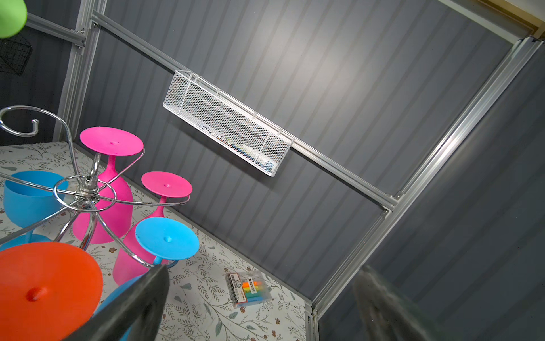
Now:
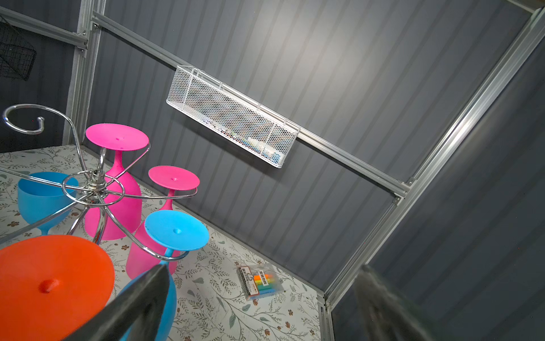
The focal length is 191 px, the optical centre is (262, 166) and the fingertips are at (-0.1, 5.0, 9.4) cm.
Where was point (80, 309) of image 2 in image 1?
[68, 318]
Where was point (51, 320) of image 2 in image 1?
[39, 329]
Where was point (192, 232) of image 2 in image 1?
[183, 240]
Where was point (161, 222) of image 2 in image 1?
[152, 230]
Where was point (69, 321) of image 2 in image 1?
[57, 330]
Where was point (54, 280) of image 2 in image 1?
[42, 288]
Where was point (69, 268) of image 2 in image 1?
[58, 276]
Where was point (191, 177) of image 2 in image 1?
[184, 184]
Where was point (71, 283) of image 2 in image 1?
[59, 291]
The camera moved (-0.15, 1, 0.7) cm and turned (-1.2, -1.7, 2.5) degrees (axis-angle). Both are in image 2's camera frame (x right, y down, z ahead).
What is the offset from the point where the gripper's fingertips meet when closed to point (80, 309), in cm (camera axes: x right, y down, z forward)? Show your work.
Match in image 1: (68, 318)
Lens distortion: small
With the camera's turn undone = (68, 318) rotated by (1.2, 1.7, -2.5) degrees = (89, 315)
Disparity in x = 89 - 80 = 9 px, too small to triangulate
Depth ≈ 13.6 cm
Right of the camera ≈ -13.0 cm
Down from the camera ≈ 9.6 cm
From the fingertips = (right, down, depth) - fingertips = (-13.0, 9.6, 13.6) - (-0.1, 5.0, 9.4) = (-12.9, 4.6, 4.2) cm
Between the fingers? no
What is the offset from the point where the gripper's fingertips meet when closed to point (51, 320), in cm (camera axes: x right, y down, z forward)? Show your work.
Match in image 1: (39, 329)
Lens distortion: small, but non-square pixels can throw off triangulation
Depth ≈ 12.4 cm
Right of the camera ≈ -13.7 cm
Down from the camera ≈ 9.4 cm
From the fingertips = (right, down, depth) - fingertips = (-13.7, 9.4, 12.4) - (-0.1, 5.0, 9.4) = (-13.6, 4.4, 3.0) cm
Between the fingers? no
